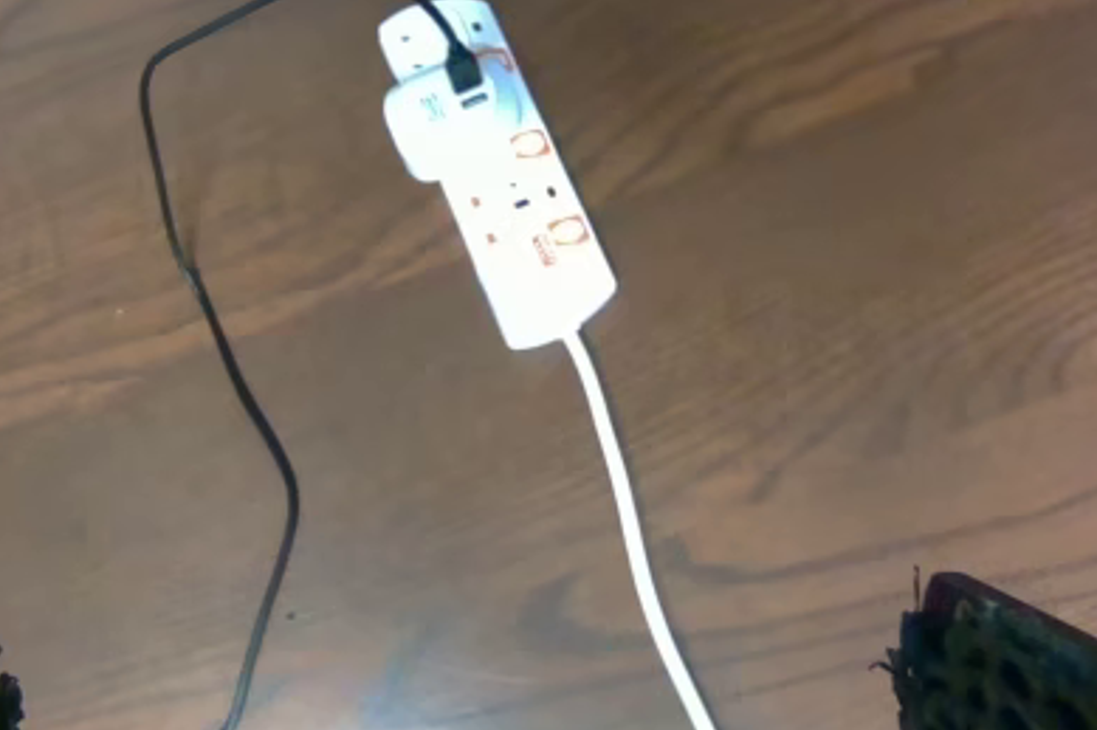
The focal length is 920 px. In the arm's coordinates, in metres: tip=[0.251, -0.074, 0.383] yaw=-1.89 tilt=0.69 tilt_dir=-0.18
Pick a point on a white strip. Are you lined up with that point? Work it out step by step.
White strip: pixel (573, 342)
Going straight down, the gripper lands at: (506, 600)
Error right in the picture ≈ 0.038 m
Error up in the picture ≈ 0.134 m
Picture right, in the arm's axes = (cos(yaw), sin(yaw)) = (cos(-1.89), sin(-1.89)) = (-0.314, -0.949)
Picture up, in the arm's axes = (-sin(yaw), cos(yaw)) = (0.949, -0.314)
Move = error right × picture right + error up × picture up = 0.038 × (-0.314, -0.949) + 0.134 × (0.949, -0.314) = (0.115, -0.078) m
Target = tip + move = (0.251, -0.074) + (0.115, -0.078) = (0.366, -0.152) m
Length of the move = √(0.115² + (-0.078)²) = 0.139 m
Lined up (within 0.02 m)? 0.139 ≥ 0.02, so no
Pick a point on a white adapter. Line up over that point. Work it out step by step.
White adapter: pixel (472, 136)
Going straight down, the gripper lands at: (506, 600)
Error right in the picture ≈ -0.013 m
Error up in the picture ≈ 0.232 m
Picture right, in the arm's axes = (cos(yaw), sin(yaw)) = (cos(-1.89), sin(-1.89)) = (-0.314, -0.949)
Picture up, in the arm's axes = (-sin(yaw), cos(yaw)) = (0.949, -0.314)
Move = error right × picture right + error up × picture up = -0.013 × (-0.314, -0.949) + 0.232 × (0.949, -0.314) = (0.224, -0.061) m
Target = tip + move = (0.251, -0.074) + (0.224, -0.061) = (0.475, -0.135) m
Length of the move = √(0.224² + (-0.061)²) = 0.232 m
Already lined up (within 0.02 m)? 0.232 ≥ 0.02, so no
